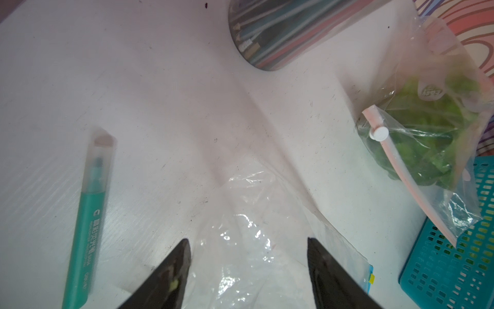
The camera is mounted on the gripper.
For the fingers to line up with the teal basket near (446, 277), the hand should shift 32.6 cm to the right.
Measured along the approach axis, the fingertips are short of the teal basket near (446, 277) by 10.2 cm.
